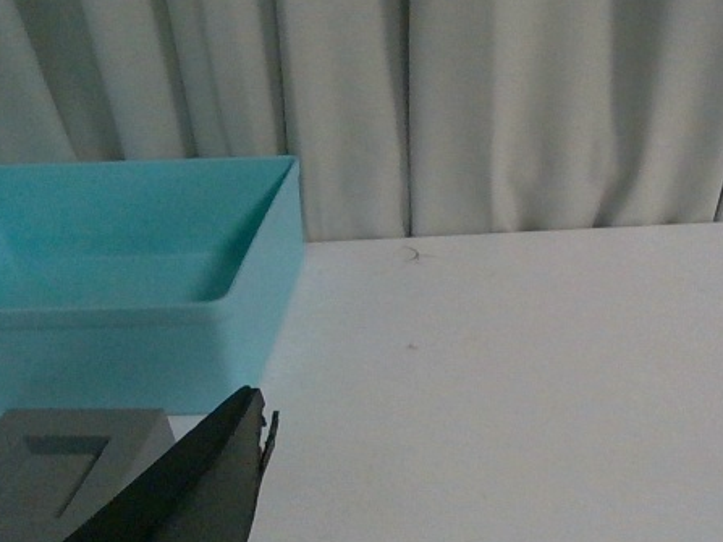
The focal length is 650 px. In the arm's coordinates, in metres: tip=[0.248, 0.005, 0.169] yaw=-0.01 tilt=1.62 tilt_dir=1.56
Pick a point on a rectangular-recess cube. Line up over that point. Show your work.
Rectangular-recess cube: pixel (42, 489)
Spot straight below the gripper: below the picture
Offset right in the picture ≈ -0.214 m
Offset up in the picture ≈ 0.145 m
Picture right, in the arm's axes = (cos(yaw), sin(yaw)) = (cos(-0.01), sin(-0.01)) = (1.000, -0.010)
Picture up, in the arm's axes = (-sin(yaw), cos(yaw)) = (0.010, 1.000)
Move = offset right × picture right + offset up × picture up = -0.214 × (1.000, -0.010) + 0.145 × (0.010, 1.000) = (-0.213, 0.147) m
New position = tip + move = (0.248, 0.005) + (-0.213, 0.147) = (0.035, 0.152) m
Length of the move = √((-0.213)² + 0.147²) = 0.259 m
Lined up to begin with (within 0.02 m)? 0.259 ≥ 0.02, so no
